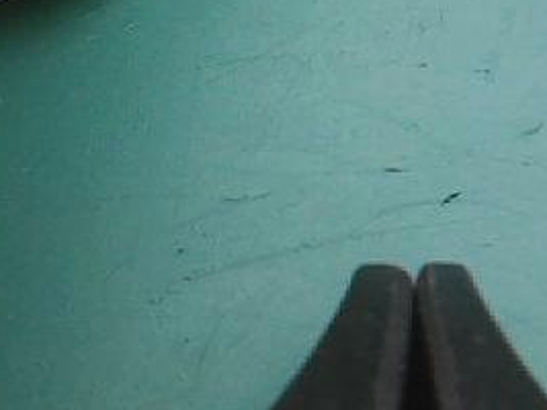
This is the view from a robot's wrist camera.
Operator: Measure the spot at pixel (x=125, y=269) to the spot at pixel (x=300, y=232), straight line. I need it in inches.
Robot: 2.0
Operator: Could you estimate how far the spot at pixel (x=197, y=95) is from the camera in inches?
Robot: 12.3
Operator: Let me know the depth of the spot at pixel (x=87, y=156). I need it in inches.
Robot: 12.3
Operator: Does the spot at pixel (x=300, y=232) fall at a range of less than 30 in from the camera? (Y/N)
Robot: Y.
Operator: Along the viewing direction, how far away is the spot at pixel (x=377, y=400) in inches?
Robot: 3.5
